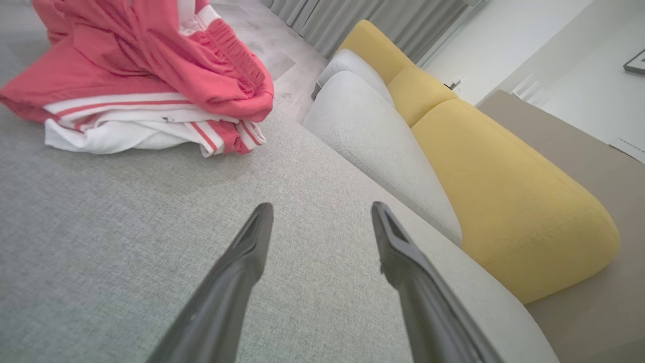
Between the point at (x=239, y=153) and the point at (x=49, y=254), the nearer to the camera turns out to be the point at (x=49, y=254).
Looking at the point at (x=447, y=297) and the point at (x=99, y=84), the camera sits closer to the point at (x=447, y=297).
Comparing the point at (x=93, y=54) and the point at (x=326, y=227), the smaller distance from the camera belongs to the point at (x=93, y=54).
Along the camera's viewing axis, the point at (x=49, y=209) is 12.9 cm out.
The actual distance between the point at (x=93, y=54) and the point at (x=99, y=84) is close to 2.2 cm.
